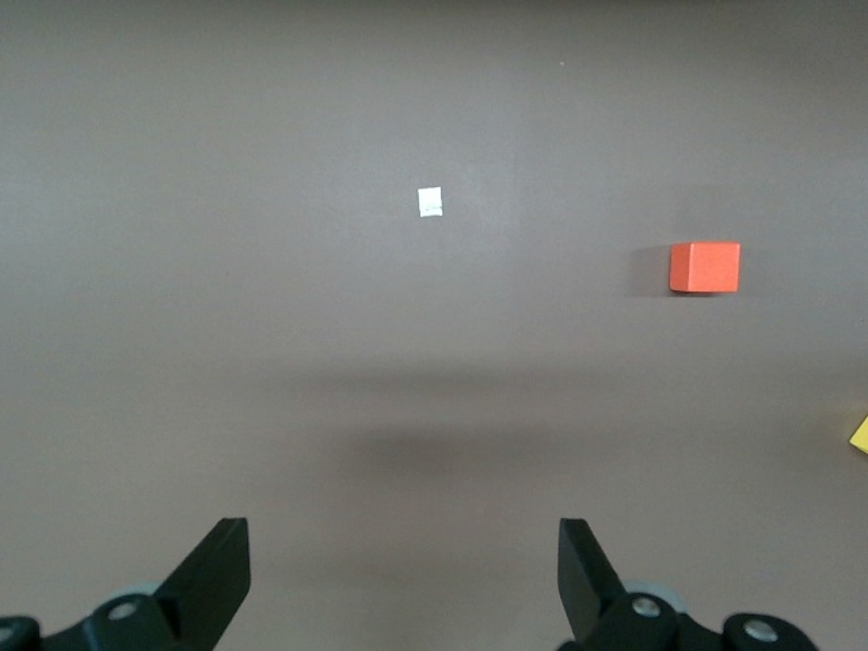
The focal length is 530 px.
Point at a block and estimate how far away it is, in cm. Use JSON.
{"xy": [703, 265], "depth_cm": 51.9}
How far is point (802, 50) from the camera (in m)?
0.533
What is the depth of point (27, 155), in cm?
56.3
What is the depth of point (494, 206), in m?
0.560
